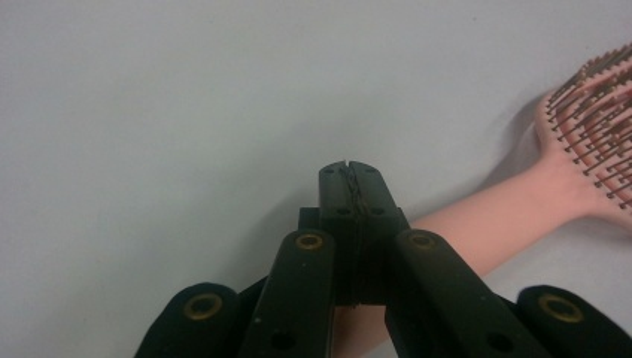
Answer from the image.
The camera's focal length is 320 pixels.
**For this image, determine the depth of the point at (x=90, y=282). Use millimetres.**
The camera is 120 mm from the point at (x=90, y=282).

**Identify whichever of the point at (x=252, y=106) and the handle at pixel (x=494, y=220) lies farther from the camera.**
The point at (x=252, y=106) is further.

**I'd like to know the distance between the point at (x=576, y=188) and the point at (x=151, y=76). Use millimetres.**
approx 181 mm

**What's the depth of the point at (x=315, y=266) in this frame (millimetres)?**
65 mm.

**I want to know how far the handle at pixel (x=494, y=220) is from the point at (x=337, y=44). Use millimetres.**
Looks like 112 mm.

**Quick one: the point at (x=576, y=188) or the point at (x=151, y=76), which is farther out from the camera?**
That's the point at (x=151, y=76).

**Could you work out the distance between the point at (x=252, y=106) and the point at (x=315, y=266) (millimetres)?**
Best guess: 101 mm.

